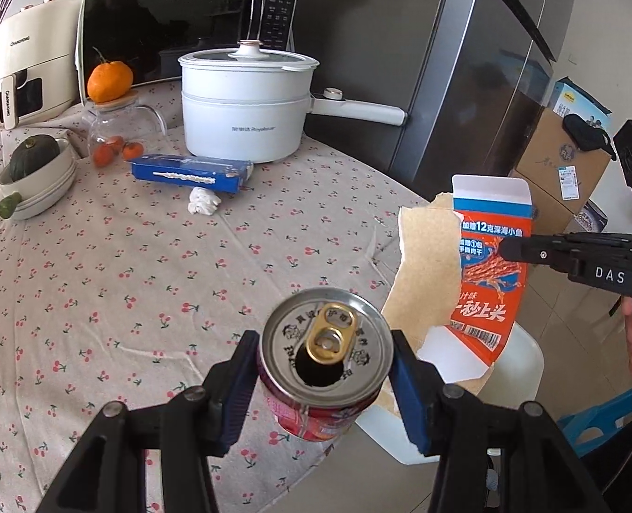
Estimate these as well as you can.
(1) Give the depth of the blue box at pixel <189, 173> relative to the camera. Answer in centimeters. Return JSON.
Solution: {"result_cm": 34.1}
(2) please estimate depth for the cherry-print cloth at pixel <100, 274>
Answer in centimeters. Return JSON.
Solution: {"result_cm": 25.4}
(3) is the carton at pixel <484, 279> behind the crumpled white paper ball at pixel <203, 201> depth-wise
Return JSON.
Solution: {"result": false}
